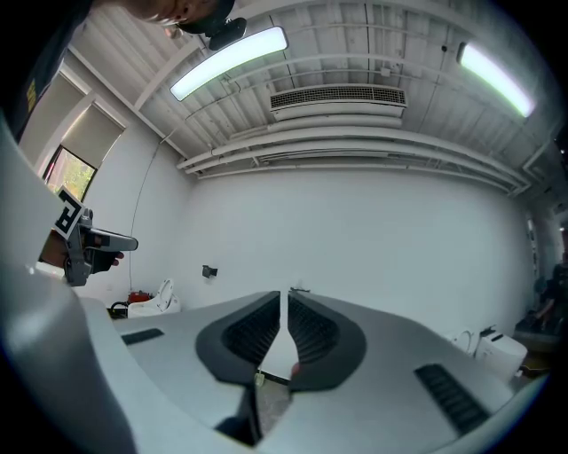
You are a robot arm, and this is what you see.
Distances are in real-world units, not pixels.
As the crow flies, pixel (234, 289) to pixel (211, 192) is 1.5 metres.
From where the picture was taken, pixel (219, 288) is about 1.4 metres away.
The z-distance from the camera to pixel (290, 117) is 1.1 metres.
